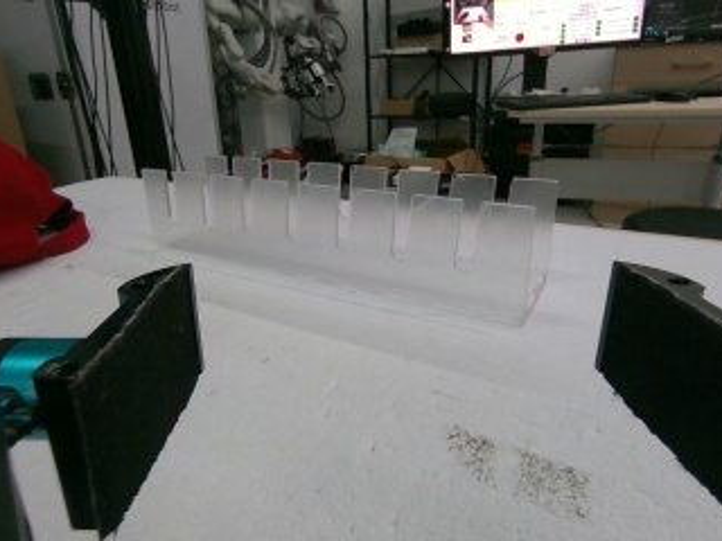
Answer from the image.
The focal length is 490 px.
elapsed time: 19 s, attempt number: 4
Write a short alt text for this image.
Open black gripper jaws facing an empty clear plastic rack on a white table.
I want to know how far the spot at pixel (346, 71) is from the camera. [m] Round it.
3.4m
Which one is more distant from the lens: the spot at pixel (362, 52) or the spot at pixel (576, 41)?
The spot at pixel (362, 52)
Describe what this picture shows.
Two black gripper jaws are open above a white tabletop with a clear, slotted plastic holder on it, and there are shelves, a monitor and robotic equipment in the background.
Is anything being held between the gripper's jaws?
No, the jaws are open and aren't holding anything.
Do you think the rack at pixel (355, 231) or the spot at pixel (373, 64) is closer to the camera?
The rack at pixel (355, 231)
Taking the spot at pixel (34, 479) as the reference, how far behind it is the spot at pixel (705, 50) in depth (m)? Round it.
1.9m
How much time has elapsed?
19 seconds have elapsed.
